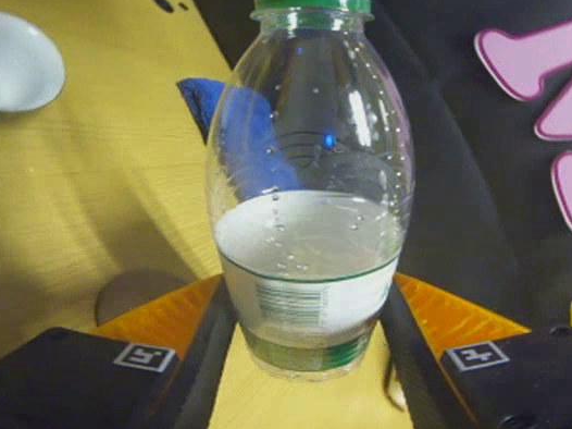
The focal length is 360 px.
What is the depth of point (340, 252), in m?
0.096
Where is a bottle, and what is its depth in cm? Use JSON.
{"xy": [308, 129], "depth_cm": 8.8}
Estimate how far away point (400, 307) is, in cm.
11.6
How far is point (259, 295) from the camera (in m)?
0.107
